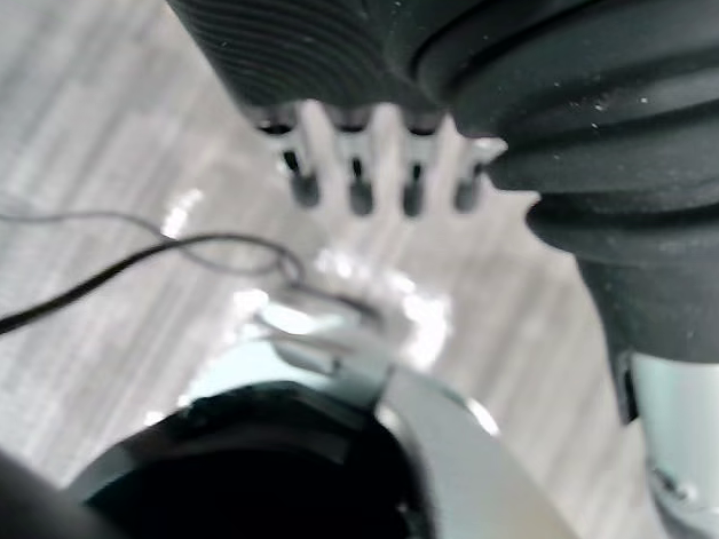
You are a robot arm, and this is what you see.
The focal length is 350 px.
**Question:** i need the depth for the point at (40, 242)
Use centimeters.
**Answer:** Estimated at 56.2 centimetres.

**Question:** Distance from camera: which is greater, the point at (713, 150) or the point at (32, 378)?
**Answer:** the point at (32, 378)

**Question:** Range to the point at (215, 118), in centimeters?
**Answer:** About 59.3 centimetres from the camera.

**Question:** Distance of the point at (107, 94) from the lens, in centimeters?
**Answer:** I'd estimate 58.4 centimetres.

